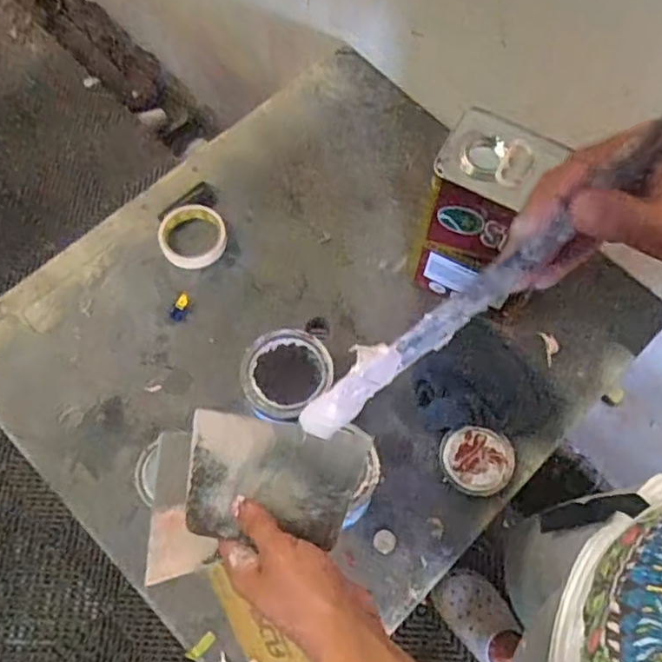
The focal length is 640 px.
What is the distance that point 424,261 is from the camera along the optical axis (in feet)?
2.829

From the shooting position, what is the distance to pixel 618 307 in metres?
0.884

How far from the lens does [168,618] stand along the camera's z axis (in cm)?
73.5

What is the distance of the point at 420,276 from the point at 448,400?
17.9 cm

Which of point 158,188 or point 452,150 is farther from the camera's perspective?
point 158,188

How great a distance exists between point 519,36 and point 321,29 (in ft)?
1.366

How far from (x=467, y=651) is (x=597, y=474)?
1.599 feet

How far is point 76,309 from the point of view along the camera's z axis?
35.24 inches

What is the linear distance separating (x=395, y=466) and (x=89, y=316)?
46.2 centimetres

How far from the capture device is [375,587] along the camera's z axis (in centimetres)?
75.5

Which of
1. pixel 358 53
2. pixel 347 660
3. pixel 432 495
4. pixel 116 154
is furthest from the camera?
pixel 116 154

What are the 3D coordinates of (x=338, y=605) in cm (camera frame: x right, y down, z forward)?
(0.5, 17.6, 40.4)

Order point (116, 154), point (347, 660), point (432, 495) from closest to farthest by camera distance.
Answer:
point (347, 660), point (432, 495), point (116, 154)

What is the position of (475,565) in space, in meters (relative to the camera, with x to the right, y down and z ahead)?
(0.297, 0.480, 1.286)

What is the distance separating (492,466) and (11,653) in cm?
108.8

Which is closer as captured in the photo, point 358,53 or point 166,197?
point 166,197

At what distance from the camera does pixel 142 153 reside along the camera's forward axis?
1776 mm

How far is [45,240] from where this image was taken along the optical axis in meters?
1.725

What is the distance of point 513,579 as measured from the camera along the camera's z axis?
986 mm

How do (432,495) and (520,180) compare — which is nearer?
(520,180)

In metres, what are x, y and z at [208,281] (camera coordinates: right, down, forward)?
(-0.171, -0.069, 0.910)

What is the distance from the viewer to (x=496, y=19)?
82.4 cm

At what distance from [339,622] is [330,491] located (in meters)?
0.113
